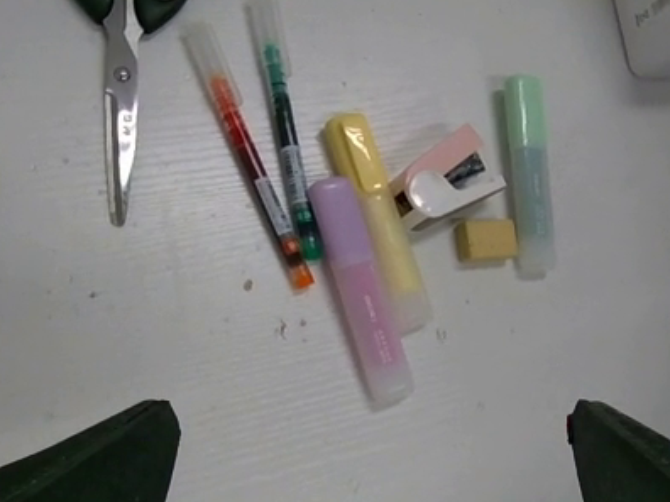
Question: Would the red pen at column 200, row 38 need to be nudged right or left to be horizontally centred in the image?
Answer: right

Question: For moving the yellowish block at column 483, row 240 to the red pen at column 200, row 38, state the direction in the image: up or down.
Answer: up

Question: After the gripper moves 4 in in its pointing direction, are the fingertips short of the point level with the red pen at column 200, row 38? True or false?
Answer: True.

